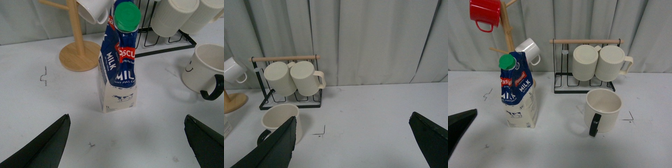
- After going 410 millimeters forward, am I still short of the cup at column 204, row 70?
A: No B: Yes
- A
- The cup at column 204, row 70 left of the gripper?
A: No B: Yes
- A
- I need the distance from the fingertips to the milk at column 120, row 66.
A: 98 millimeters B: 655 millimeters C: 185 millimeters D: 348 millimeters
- A
